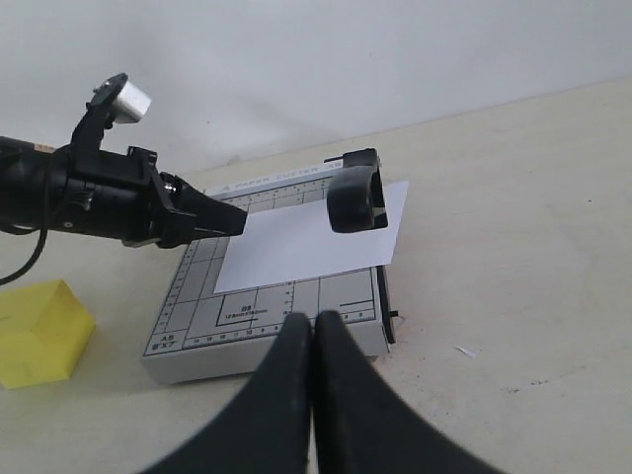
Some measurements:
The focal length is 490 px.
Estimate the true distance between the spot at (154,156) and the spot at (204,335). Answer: 13.8 centimeters
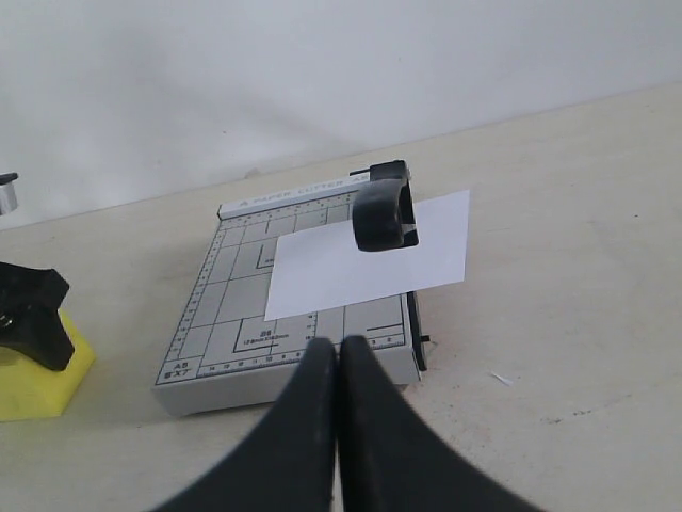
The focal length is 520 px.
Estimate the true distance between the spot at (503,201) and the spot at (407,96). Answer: 18.4 centimeters
